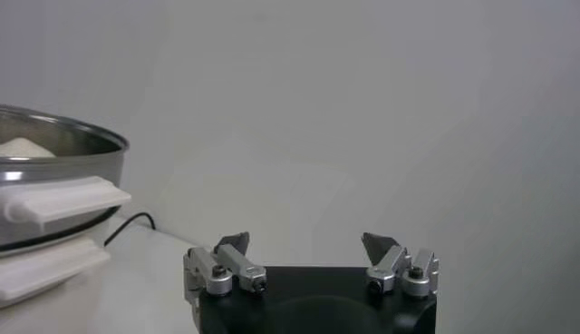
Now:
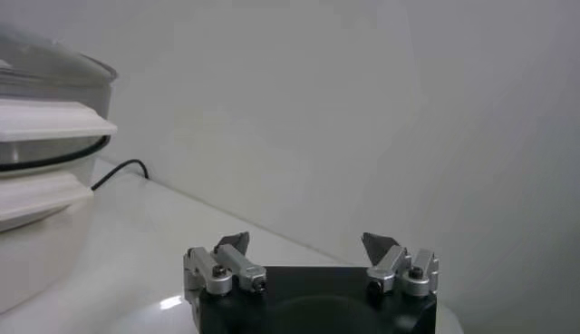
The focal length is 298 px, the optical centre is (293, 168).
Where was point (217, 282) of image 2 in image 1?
on the gripper
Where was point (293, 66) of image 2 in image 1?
[287, 117]
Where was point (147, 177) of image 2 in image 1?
[154, 228]
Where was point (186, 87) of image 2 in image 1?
[189, 141]
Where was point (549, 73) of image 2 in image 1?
[521, 110]
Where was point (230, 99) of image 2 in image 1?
[231, 150]
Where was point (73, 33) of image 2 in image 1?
[86, 98]
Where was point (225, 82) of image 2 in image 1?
[225, 134]
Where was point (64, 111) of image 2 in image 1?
[86, 187]
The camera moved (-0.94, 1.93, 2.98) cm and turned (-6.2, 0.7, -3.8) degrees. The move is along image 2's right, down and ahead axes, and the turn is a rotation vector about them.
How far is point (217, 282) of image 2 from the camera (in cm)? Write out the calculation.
Match in image 1: it moves with the camera, so can't triangulate
Depth ≈ 14.1 cm
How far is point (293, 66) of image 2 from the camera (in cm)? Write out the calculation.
Match in image 1: (287, 117)
Lens distortion: small
Corrected for the turn = (287, 117) rotated by (6.2, -0.7, 3.8) degrees = (288, 83)
Shift in y = 83 - 66 = 17 px
Pixels from centre = 83 - 168 = -85 px
Depth = (focal length · move down - pixels from centre · move ahead) / shift = (298 · 1.93 - (-85) · 2.98) / 17 = (575.14 - (-253.3)) / 17 = 828.44 / 17 = 48.7 cm
